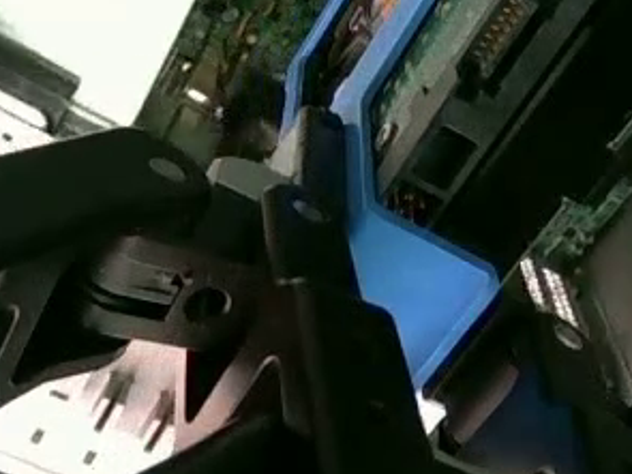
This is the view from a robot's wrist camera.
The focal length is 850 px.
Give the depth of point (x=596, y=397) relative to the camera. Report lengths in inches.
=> 4.6 inches.
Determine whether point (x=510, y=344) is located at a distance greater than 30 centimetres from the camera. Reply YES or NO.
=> NO.
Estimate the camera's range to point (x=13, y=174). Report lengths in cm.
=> 9.6 centimetres.
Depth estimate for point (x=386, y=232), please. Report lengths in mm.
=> 127 millimetres.
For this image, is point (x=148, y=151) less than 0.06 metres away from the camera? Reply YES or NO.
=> NO.
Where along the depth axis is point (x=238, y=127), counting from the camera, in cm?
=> 37.5 centimetres.
